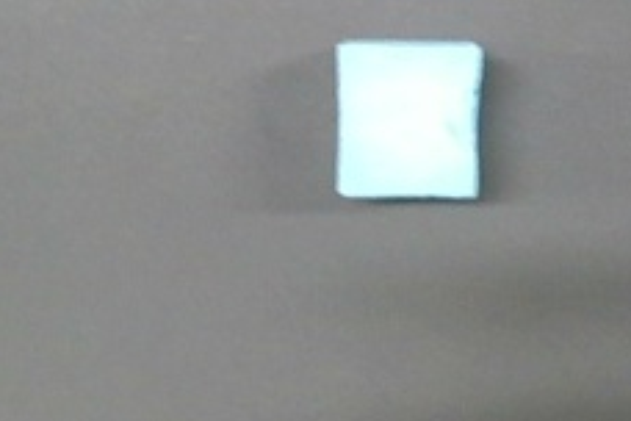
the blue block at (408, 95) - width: 6 cm.
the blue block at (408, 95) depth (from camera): 45 cm.
